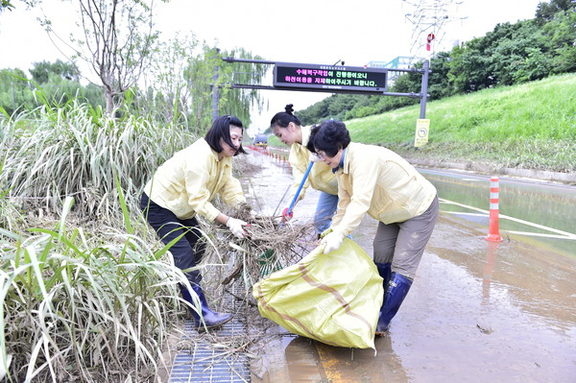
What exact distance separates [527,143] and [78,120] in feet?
54.4

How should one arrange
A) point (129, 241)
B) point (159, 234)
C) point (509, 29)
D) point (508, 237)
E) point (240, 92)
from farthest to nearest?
point (509, 29) → point (240, 92) → point (508, 237) → point (159, 234) → point (129, 241)

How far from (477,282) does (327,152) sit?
7.63 ft

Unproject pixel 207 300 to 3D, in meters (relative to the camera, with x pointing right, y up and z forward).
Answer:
(-0.62, -0.85, 3.20)

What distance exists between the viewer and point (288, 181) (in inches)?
501

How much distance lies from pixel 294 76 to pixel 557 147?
33.5 ft

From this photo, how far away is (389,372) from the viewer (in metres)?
2.37

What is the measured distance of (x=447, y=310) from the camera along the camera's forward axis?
3.29 meters

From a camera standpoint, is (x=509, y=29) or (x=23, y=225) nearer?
(x=23, y=225)

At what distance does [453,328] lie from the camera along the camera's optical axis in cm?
296

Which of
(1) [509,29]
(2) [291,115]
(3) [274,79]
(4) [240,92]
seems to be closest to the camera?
(2) [291,115]

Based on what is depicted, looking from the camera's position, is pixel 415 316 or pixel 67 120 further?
pixel 67 120

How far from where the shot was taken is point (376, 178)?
2627mm

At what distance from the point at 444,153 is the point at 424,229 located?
1909 cm

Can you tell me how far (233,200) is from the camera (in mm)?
3305

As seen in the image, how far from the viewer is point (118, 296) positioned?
1980mm

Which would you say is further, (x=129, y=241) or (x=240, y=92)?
(x=240, y=92)

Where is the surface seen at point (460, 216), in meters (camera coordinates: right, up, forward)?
(3.06, -0.44, 7.35)

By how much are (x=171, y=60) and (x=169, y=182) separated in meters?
8.22

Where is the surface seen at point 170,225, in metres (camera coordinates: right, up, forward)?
(-0.84, -0.24, 2.96)

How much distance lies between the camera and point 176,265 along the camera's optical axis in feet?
9.17

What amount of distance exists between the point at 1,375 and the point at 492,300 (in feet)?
11.2

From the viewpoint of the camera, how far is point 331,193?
3.80 m
